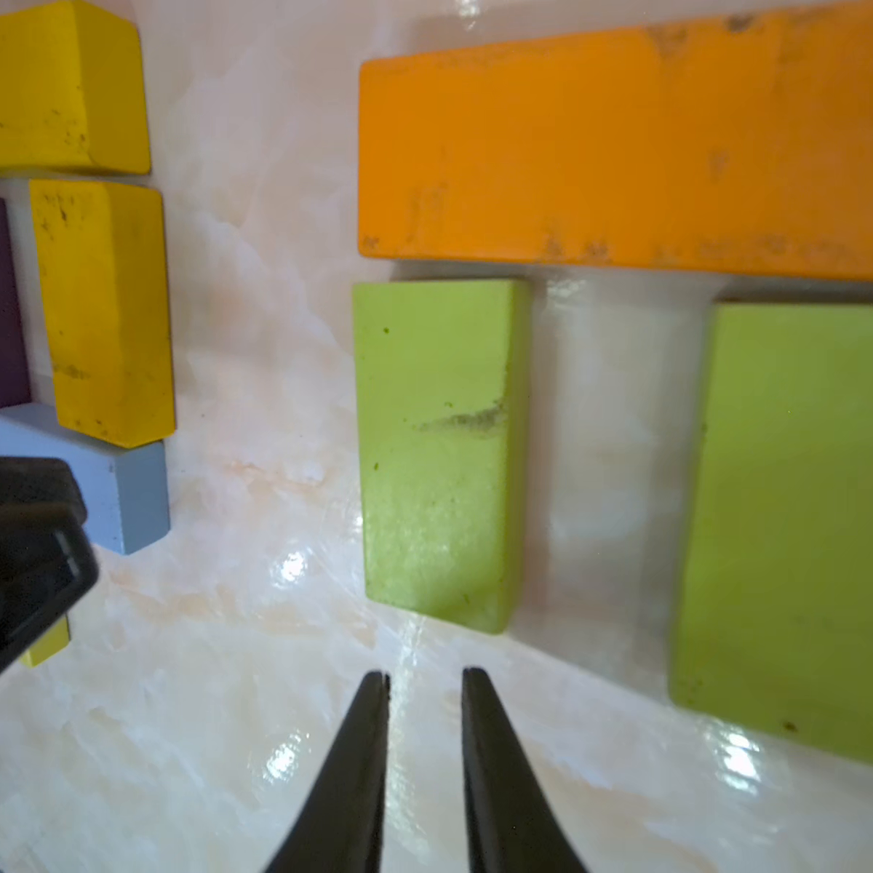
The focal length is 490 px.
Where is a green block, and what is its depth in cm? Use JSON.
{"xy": [849, 407], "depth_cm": 6.3}
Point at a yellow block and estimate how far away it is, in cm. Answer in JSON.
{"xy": [5, 95], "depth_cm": 11.6}
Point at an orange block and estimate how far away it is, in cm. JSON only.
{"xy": [854, 140], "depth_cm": 5.8}
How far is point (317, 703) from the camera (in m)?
0.139
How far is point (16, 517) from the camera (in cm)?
7.8
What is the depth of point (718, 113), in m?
0.063
